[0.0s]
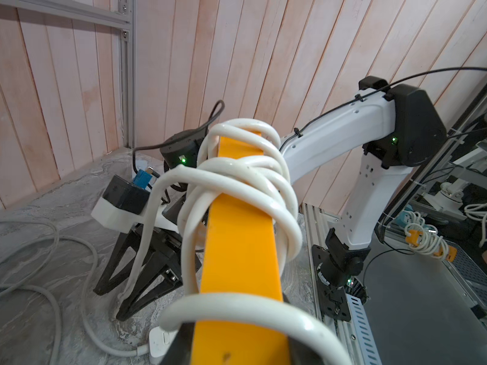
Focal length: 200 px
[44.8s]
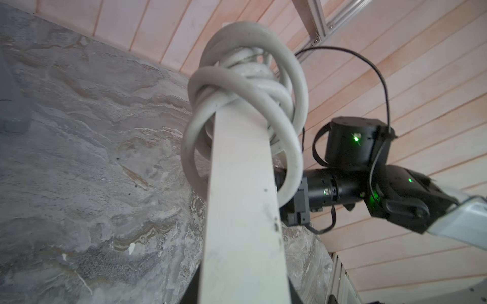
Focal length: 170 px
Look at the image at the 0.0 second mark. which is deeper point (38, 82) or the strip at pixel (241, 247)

point (38, 82)

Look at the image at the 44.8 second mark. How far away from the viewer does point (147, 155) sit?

29.3 centimetres

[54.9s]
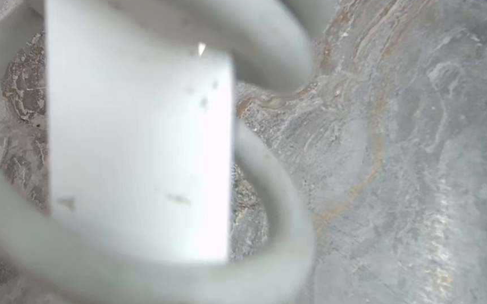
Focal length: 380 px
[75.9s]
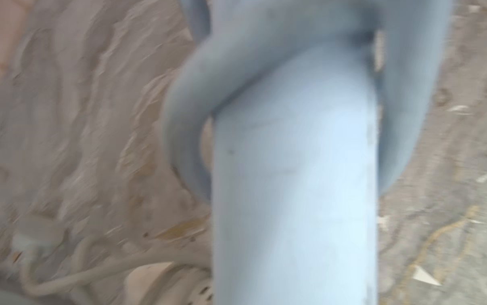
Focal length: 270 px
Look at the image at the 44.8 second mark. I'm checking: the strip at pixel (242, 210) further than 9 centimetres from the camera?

no

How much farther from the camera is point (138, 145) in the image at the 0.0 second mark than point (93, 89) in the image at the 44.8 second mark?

51.6 centimetres

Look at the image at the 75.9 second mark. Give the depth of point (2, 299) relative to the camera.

27.7 centimetres

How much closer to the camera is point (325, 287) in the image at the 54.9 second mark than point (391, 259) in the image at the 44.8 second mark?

34.4 centimetres

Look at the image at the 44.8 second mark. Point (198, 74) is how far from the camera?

8.4 centimetres

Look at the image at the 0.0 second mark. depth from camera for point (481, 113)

56.5 centimetres

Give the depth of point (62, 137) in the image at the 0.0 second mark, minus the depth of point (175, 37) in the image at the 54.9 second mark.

48.7 centimetres

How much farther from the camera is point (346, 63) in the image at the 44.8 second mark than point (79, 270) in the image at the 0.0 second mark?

25.5 centimetres

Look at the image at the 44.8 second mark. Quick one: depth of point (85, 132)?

24.2 centimetres

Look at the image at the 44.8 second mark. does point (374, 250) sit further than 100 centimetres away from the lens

no

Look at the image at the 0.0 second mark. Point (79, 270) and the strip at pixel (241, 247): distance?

44.6 centimetres

